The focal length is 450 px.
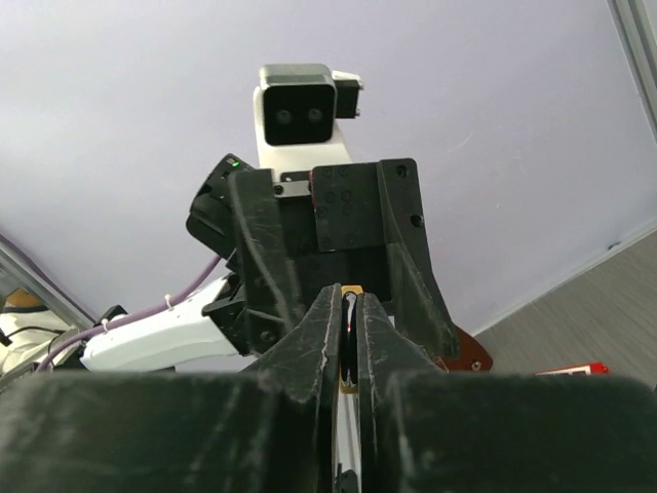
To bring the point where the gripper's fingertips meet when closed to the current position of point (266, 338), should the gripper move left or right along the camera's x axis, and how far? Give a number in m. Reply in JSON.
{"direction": "left", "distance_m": 0.040}

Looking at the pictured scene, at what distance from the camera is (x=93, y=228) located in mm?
764

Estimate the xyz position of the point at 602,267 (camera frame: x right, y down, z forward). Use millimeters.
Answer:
(468, 36, 724)

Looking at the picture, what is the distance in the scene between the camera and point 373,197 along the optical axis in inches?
10.26

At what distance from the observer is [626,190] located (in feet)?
2.507

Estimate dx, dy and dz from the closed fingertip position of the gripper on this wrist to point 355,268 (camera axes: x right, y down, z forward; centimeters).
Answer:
(0.9, -0.4, 11.3)

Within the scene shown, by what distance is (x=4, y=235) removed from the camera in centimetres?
76.4

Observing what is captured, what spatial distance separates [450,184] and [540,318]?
0.274 meters

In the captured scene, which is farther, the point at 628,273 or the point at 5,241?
the point at 5,241

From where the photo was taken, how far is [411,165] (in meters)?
0.254

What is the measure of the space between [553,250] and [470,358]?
0.945 feet

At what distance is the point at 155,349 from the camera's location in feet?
1.435

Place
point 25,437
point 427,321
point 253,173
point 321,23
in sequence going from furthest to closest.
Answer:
point 321,23 → point 253,173 → point 427,321 → point 25,437

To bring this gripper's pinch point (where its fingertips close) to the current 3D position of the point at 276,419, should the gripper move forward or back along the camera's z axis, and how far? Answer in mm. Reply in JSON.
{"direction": "back", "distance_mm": 108}

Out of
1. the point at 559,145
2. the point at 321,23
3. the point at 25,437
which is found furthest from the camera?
the point at 559,145

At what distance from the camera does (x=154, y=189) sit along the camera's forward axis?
0.740m

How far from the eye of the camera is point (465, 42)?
66.3 cm

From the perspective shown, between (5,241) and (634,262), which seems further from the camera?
(5,241)

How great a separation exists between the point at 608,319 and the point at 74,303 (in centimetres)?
88.9

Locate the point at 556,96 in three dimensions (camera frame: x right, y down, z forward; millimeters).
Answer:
(372, -245, 695)

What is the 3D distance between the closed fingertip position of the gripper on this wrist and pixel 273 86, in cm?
14.5

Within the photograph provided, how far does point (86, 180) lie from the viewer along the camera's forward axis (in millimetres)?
731

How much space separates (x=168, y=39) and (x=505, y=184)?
57.9 centimetres

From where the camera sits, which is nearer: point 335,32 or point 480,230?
point 335,32

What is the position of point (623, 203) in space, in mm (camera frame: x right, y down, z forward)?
(542, -78, 774)

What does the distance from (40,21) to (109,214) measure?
0.940 ft

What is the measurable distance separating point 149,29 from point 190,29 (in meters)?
0.057
